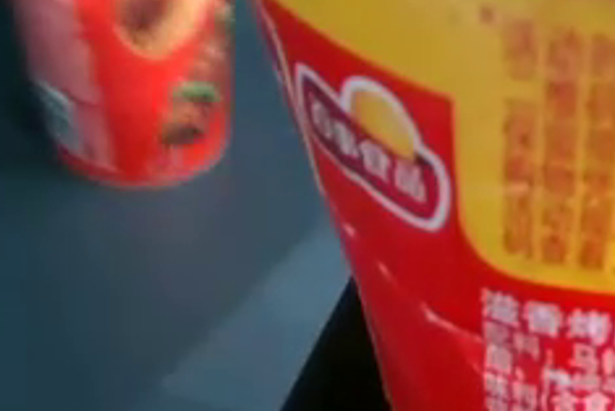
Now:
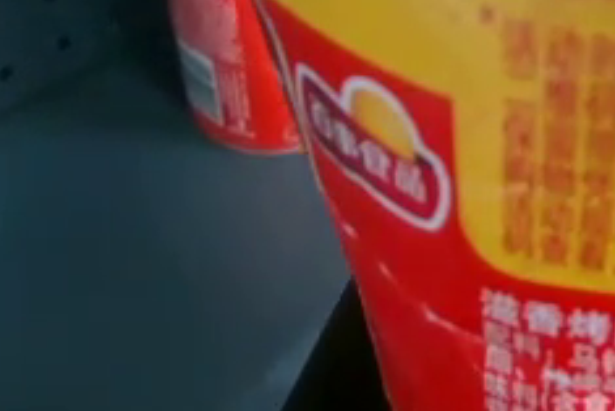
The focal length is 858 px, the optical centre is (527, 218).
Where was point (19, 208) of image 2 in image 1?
out of view
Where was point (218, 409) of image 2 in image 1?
out of view
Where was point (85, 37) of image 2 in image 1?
out of view
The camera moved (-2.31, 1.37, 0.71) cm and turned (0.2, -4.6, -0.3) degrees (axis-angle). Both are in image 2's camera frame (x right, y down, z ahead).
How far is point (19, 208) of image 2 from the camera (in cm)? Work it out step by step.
Match in image 1: out of view, so can't triangulate
Estimated depth ≈ 28.3 cm
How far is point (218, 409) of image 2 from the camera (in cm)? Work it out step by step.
Match in image 1: out of view, so can't triangulate
Estimated depth ≈ 25.4 cm
